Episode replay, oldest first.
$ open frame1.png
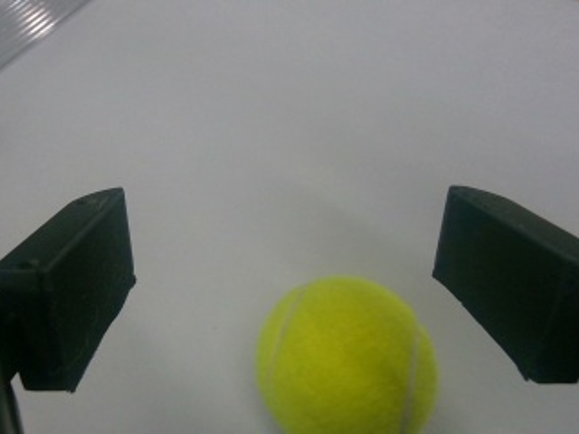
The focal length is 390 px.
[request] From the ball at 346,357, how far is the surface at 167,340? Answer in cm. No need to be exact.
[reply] 11 cm
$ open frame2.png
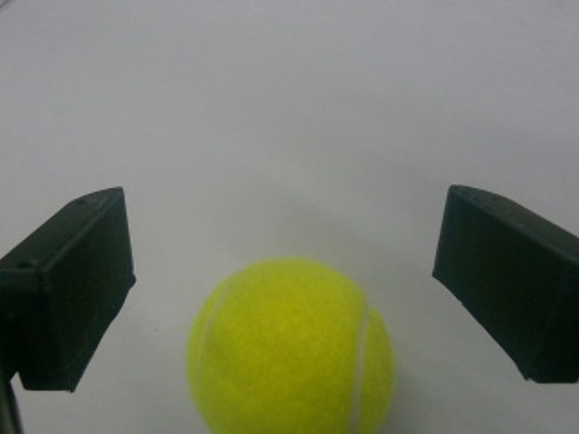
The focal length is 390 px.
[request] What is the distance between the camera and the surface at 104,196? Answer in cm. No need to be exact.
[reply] 9 cm
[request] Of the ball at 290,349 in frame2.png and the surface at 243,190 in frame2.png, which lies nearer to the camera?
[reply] The ball at 290,349 in frame2.png
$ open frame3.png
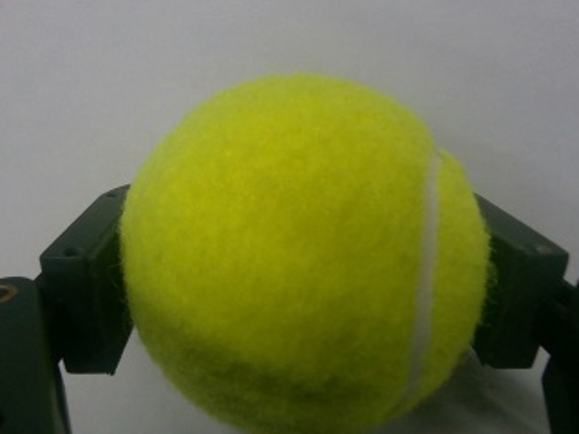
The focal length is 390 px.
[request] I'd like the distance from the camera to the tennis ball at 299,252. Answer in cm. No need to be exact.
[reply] 6 cm
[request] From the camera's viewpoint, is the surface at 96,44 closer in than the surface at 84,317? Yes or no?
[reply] No
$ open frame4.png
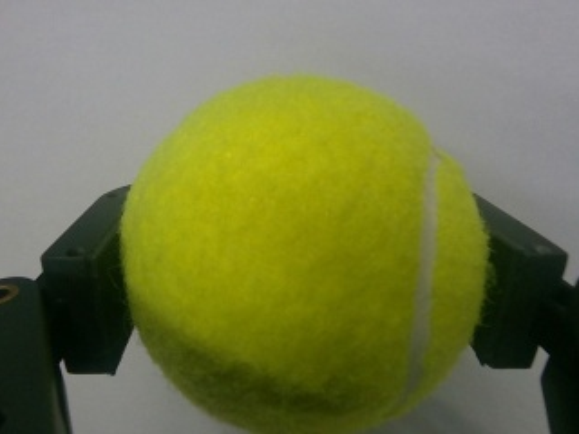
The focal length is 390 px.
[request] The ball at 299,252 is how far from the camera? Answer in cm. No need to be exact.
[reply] 6 cm
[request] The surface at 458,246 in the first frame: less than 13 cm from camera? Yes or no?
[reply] Yes
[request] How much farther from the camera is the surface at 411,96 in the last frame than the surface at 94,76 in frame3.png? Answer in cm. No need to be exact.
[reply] 3 cm
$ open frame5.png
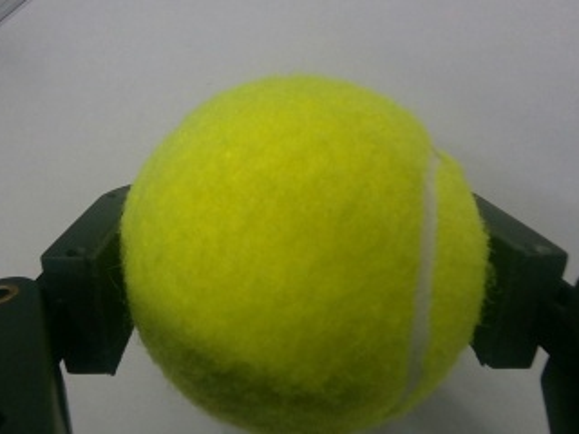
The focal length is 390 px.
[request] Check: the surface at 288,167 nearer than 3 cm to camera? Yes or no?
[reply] No
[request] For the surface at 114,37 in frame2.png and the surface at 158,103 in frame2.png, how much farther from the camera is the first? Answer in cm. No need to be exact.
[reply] 4 cm
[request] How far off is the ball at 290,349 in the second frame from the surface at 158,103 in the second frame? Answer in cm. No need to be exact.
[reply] 19 cm
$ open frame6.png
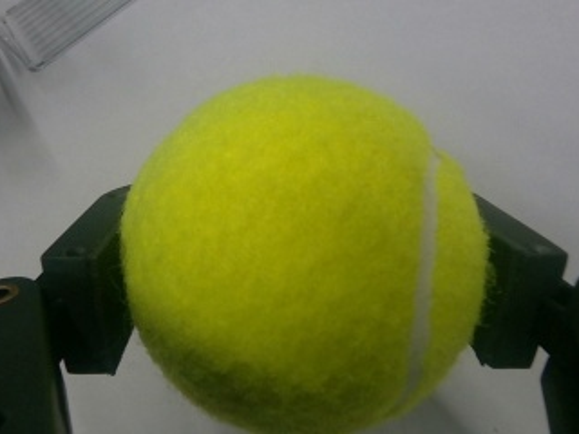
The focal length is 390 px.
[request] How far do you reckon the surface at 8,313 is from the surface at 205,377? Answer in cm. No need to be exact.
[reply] 4 cm
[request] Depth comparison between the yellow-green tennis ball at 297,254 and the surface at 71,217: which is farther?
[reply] The surface at 71,217
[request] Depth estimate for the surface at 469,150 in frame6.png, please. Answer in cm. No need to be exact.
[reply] 17 cm
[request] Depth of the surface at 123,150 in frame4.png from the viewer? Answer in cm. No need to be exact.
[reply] 19 cm
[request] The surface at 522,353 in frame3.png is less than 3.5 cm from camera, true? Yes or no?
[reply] No
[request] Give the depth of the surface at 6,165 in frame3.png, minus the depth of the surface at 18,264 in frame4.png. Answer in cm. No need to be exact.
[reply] -3 cm
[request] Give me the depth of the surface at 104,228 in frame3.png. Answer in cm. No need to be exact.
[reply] 8 cm
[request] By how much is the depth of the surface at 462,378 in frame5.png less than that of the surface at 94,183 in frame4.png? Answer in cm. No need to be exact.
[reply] 6 cm
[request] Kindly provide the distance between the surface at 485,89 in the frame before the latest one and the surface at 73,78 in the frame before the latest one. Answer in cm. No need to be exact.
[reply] 22 cm
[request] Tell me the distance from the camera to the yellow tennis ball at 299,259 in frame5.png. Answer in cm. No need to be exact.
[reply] 6 cm
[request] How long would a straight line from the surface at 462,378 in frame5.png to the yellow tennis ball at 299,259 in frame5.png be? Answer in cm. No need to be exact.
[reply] 10 cm
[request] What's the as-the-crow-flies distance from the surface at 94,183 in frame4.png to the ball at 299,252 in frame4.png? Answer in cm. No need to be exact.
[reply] 16 cm
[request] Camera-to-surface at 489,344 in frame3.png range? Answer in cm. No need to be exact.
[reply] 8 cm
